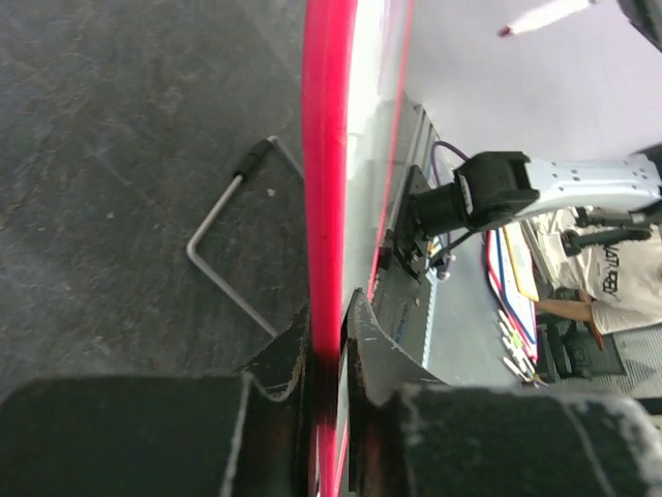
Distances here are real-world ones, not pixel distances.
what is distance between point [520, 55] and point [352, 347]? 73.6 cm.
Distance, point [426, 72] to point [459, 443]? 77.6 cm.
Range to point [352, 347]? 9.4 cm.
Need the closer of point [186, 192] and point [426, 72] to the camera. Point [186, 192].
